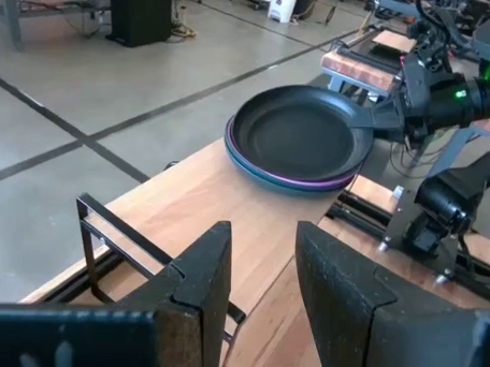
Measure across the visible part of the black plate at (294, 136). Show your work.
True size ≈ 19.9 cm
Opposite edges: (233, 119), (371, 146)
Size in the image = √((371 - 233)² + (146 - 119)²) = 141 px
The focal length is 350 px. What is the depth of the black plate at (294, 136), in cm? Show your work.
Depth = focal length × true size / size in the image = 350 × 19.9 / 141 = 49.4 cm
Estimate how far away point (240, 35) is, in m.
4.668
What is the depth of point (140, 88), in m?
2.894
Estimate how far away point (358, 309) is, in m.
0.065
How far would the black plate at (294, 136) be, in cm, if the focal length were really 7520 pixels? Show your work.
Depth = focal length × true size / size in the image = 7520 × 19.9 / 141 = 1061.3 cm
